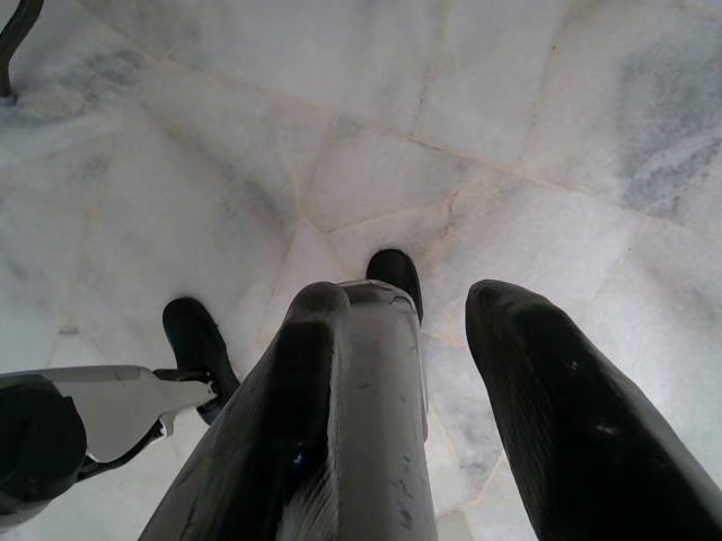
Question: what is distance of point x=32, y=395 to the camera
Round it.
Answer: It's about 32 centimetres away.

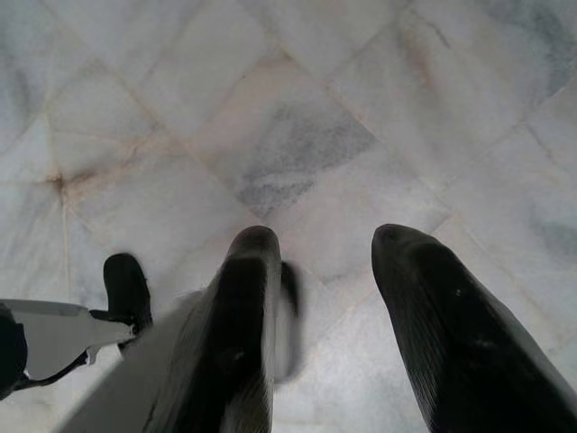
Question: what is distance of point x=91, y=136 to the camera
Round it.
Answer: It's about 69 centimetres away.

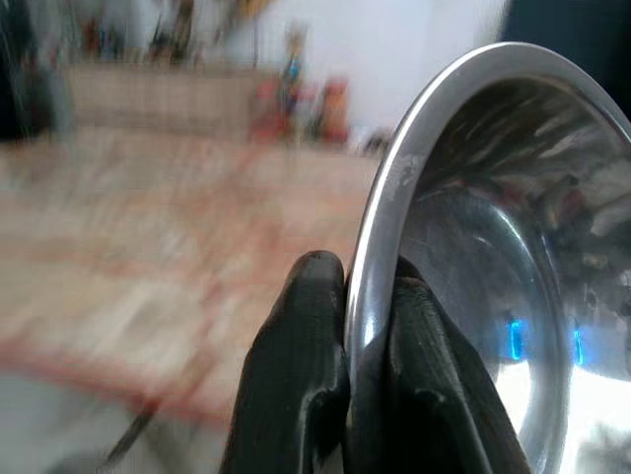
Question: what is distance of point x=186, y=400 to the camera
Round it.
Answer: It's about 31 centimetres away.

